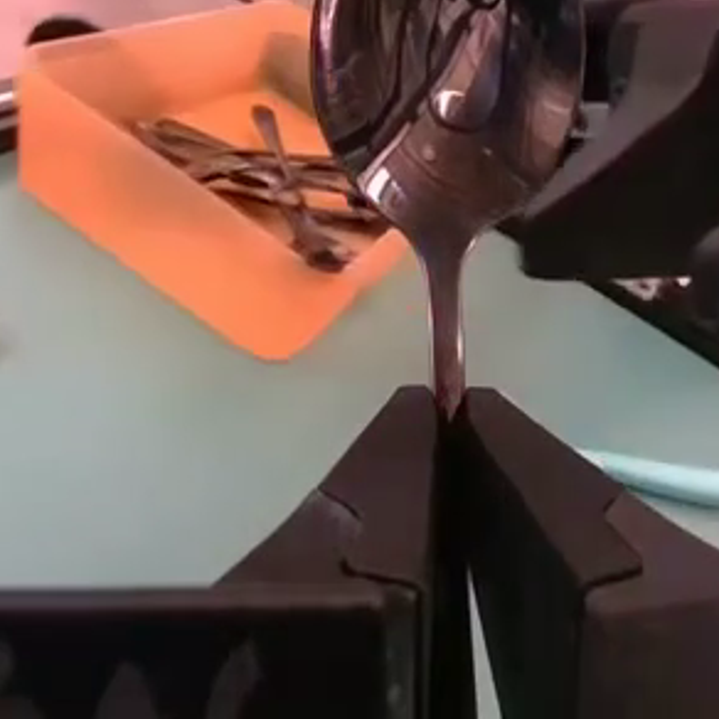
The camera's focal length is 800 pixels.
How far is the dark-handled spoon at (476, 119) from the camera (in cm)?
10.7
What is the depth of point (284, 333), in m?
0.36
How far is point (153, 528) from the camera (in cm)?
28.2
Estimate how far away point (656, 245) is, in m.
0.15
